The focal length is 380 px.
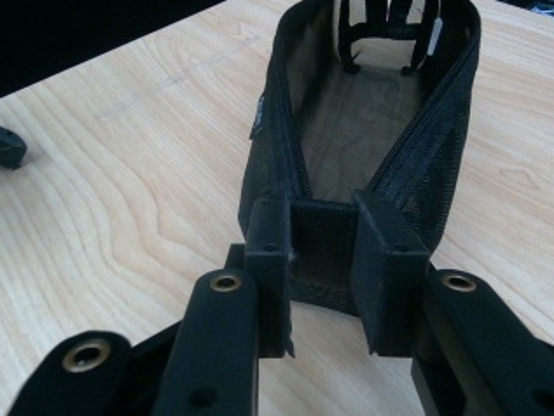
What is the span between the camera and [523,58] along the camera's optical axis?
0.920 feet

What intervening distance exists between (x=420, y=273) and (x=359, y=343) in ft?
0.306

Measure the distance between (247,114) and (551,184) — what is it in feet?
0.607

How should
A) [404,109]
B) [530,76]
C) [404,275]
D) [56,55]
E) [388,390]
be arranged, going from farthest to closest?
[56,55] → [530,76] → [404,109] → [388,390] → [404,275]

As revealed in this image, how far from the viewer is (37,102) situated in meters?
0.285

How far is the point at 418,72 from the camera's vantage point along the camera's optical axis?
249 millimetres

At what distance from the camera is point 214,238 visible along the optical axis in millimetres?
195

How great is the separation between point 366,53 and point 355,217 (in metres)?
0.205

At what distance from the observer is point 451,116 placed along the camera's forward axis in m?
0.133

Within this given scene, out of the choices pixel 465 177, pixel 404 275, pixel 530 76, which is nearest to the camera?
pixel 404 275

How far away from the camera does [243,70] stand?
0.294m

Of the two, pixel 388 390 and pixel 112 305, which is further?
pixel 112 305

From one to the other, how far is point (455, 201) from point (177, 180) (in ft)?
0.509

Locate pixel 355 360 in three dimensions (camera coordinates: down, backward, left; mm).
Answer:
(62, -152, -32)

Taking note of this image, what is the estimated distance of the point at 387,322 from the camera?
78 mm

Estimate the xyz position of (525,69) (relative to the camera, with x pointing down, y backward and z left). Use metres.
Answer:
(-0.101, -0.272, -0.181)

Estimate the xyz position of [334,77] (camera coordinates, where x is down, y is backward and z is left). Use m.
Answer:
(-0.087, -0.254, -0.039)

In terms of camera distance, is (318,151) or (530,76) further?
(530,76)

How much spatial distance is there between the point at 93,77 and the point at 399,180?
280 millimetres

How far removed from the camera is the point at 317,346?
6.16 inches

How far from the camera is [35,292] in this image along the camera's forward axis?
183mm

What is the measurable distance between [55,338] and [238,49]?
24.8cm
